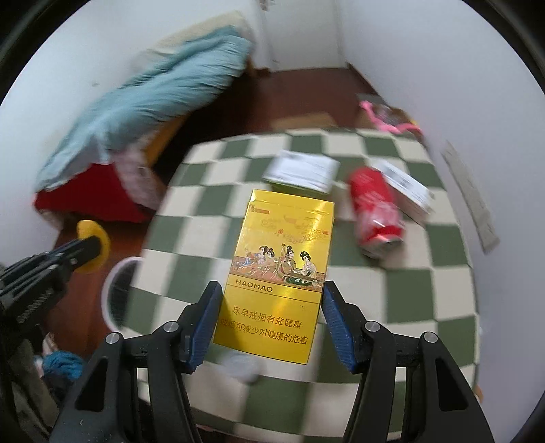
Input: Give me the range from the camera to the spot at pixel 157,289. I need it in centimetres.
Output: approximately 29.7cm
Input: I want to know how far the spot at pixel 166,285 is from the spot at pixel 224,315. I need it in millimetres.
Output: approximately 236mm
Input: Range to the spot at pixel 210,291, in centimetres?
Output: approximately 10.6cm
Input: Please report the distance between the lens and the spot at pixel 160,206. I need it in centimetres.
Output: approximately 79.7cm
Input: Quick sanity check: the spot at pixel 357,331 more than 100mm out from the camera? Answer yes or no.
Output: no
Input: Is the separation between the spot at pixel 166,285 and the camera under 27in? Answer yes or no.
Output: yes
